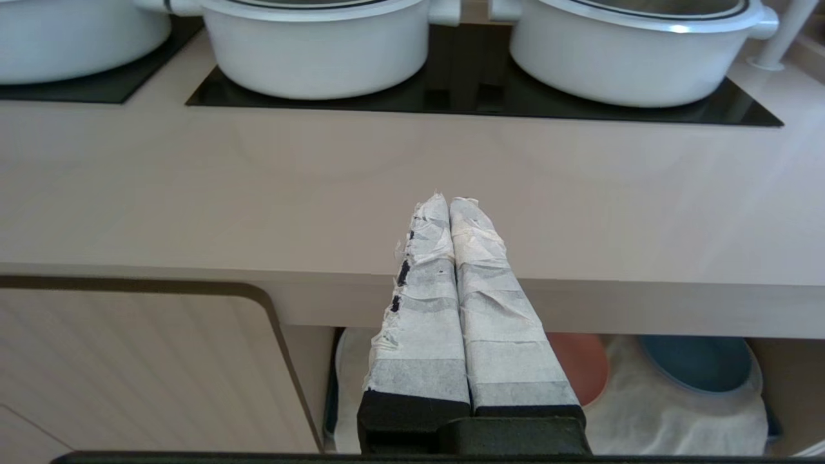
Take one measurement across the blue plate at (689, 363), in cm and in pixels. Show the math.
Physical span ≈ 17.6 cm
Edge pixels: (654, 363), (752, 365)
Span in the image = √((752 − 654)² + (365 − 363)²) = 98 px
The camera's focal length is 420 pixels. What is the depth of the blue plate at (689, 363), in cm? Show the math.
Distance from the camera = focal length × physical span / span in the image = 420 × 17.6 / 98 = 75.4 cm
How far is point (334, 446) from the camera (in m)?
0.717
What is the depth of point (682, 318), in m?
0.405
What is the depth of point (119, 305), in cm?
39.9
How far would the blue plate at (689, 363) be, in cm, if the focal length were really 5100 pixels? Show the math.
Distance from the camera = focal length × physical span / span in the image = 5100 × 17.6 / 98 = 915.9 cm
